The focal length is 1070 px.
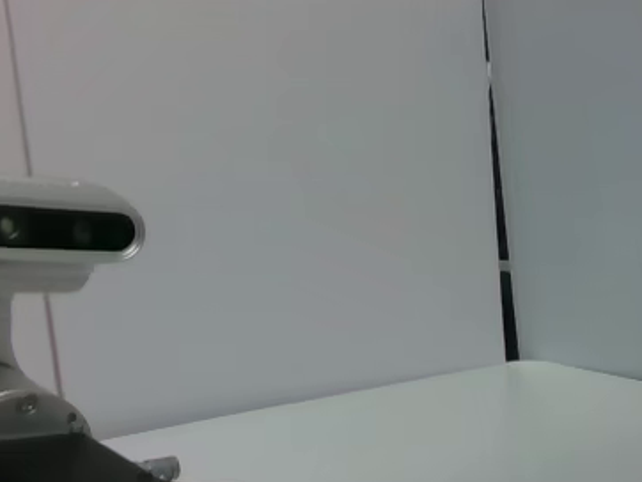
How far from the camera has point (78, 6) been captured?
0.85 m

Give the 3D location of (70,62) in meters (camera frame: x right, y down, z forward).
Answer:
(-0.187, -0.133, 0.845)

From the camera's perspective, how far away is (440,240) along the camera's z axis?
0.97m

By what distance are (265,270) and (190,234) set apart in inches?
2.72

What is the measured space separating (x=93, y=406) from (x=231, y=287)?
0.14 m

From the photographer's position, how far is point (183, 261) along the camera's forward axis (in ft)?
2.89

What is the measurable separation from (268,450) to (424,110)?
0.35 meters

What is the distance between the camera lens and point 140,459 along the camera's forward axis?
0.78 metres

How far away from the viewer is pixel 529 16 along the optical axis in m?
0.94

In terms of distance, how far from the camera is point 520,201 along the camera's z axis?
981mm

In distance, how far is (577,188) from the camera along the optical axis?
0.91m

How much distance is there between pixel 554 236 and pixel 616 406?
19.8cm

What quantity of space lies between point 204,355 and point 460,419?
8.74 inches

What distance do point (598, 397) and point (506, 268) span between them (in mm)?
207

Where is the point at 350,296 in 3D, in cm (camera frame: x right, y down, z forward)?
(2.5, 4.9, 93.6)

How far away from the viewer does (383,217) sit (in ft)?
3.10

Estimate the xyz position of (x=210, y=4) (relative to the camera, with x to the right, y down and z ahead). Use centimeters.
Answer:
(-8.7, -18.7, 88.1)

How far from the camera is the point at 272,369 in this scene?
913mm
